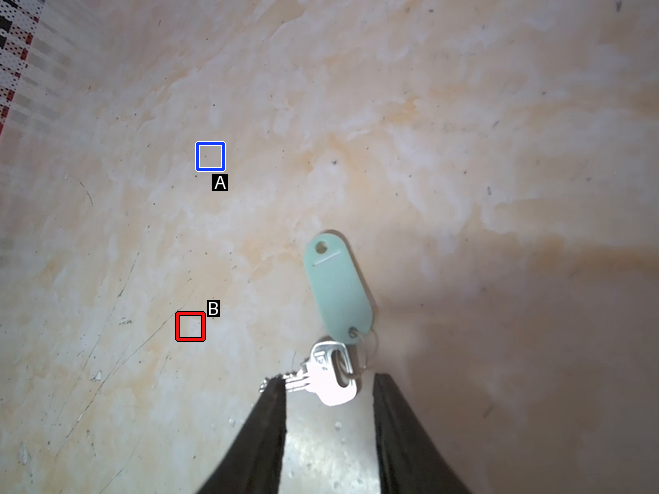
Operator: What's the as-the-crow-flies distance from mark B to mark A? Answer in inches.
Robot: approx. 4.2 in
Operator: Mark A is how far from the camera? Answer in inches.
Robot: approx. 7.5 in
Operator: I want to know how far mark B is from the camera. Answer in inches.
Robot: approx. 6.7 in
